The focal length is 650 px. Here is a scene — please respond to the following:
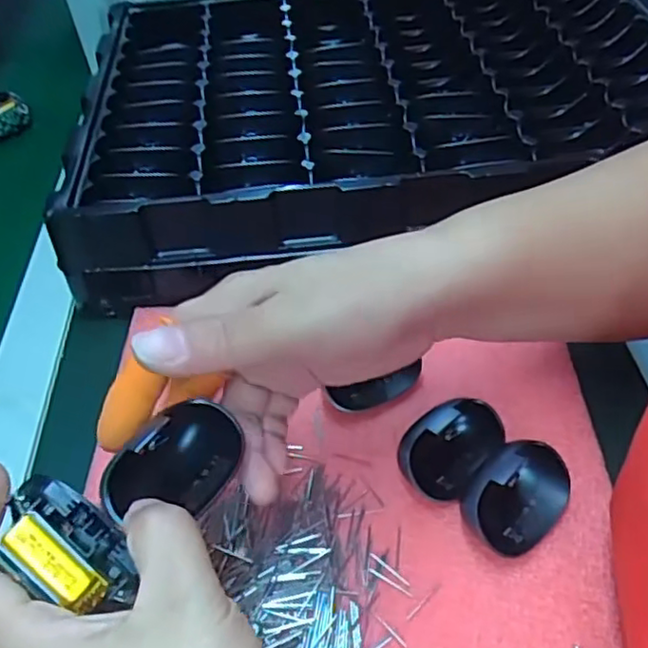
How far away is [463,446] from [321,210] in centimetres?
16.2

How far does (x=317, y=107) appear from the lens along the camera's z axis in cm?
45.5

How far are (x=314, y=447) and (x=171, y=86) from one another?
1.016 ft

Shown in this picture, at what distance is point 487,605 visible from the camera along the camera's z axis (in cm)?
28.1

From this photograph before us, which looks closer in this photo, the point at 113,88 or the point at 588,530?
the point at 588,530

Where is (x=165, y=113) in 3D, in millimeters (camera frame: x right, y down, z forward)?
(-114, -152, 466)

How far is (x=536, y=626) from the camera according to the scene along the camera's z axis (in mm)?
274

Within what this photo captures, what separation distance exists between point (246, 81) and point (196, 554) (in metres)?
0.39

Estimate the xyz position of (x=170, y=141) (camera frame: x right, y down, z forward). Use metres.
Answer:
(-0.105, -0.125, 0.442)

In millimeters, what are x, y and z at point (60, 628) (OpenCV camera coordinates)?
(-77, 89, 189)

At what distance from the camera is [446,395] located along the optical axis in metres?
0.35

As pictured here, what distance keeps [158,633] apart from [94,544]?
4.3cm

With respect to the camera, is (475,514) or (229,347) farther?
(475,514)

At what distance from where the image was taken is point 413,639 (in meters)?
0.27

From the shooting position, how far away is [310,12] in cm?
58.6

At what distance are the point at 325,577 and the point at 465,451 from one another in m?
0.09

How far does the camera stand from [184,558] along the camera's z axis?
0.661 ft

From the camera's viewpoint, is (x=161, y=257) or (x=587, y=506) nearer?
(x=587, y=506)

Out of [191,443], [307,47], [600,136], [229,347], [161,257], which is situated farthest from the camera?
[307,47]

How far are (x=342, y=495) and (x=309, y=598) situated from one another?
0.05 m

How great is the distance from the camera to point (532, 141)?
16.39 inches

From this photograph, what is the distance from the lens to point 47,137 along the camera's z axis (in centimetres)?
63.7

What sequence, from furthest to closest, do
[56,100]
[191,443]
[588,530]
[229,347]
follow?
[56,100] → [588,530] → [191,443] → [229,347]
